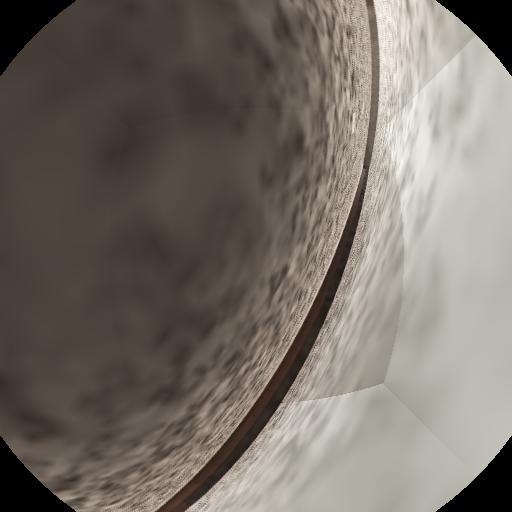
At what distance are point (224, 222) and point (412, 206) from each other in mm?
153

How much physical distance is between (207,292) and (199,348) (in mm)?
56

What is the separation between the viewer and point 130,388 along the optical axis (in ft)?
0.261

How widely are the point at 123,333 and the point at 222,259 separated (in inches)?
3.11

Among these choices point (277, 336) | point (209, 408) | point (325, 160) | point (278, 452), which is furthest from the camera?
point (277, 336)

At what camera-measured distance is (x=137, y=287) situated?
0.074m

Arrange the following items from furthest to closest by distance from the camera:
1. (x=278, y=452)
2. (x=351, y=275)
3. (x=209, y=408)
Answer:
(x=351, y=275)
(x=209, y=408)
(x=278, y=452)

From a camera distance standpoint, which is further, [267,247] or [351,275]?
[351,275]

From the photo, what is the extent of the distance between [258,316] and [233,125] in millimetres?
220

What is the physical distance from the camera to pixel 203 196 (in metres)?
0.092

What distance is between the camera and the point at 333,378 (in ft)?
0.536

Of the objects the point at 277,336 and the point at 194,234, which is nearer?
the point at 194,234

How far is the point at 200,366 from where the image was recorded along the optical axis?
151 millimetres

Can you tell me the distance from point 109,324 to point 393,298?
0.559 ft

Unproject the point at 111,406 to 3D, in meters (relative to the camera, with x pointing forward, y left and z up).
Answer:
(0.065, 0.091, -0.095)

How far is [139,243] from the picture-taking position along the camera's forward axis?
0.226ft

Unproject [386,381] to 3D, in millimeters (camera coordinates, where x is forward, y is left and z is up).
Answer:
(61, -63, -61)

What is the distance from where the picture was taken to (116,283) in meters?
0.063

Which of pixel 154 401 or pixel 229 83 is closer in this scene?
pixel 229 83

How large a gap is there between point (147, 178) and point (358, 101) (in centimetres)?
87.9

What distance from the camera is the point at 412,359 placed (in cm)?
5.0

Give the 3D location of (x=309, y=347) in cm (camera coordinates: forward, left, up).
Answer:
(97.4, -31.0, -53.0)

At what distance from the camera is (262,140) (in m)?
0.115
